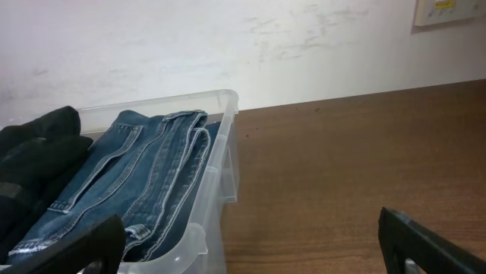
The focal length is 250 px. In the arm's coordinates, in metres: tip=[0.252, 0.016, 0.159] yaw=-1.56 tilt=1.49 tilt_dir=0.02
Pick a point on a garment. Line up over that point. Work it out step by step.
Garment: at (44, 147)
Spot straight below the gripper: below the picture
Error right in the picture: about -0.241 m
Error up in the picture: about 0.179 m
Picture right, in the arm's axes = (cos(yaw), sin(yaw)) = (cos(-1.56), sin(-1.56)) = (0.011, -1.000)
Picture up, in the arm's axes = (-sin(yaw), cos(yaw)) = (1.000, 0.011)
Move = error right * picture right + error up * picture up = -0.241 * (0.011, -1.000) + 0.179 * (1.000, 0.011) = (0.176, 0.243) m
Target = tip + move = (0.252, 0.016) + (0.176, 0.243) = (0.428, 0.259) m
Distance to move = sqrt(0.176^2 + 0.243^2) = 0.300 m
Already lined up (within 0.02 m)? 0.300 >= 0.02, so no
